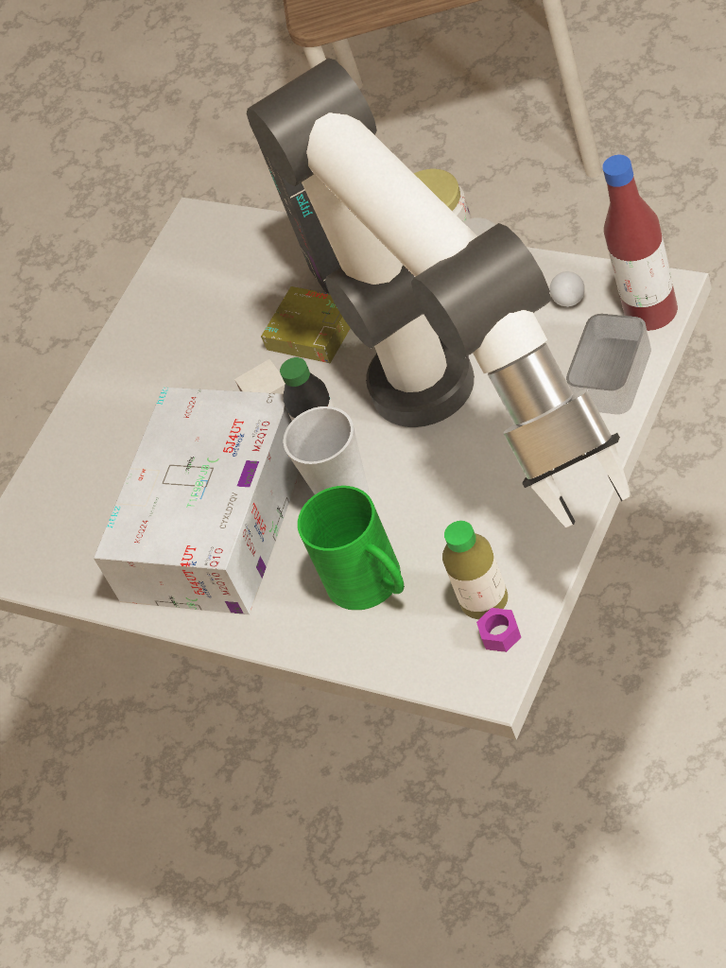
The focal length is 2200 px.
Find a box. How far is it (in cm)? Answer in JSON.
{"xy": [306, 326], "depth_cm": 255.3}
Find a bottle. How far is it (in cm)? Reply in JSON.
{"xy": [637, 249], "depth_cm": 234.7}
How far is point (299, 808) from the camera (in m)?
3.122
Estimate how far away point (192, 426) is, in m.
2.422
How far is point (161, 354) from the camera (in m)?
2.625
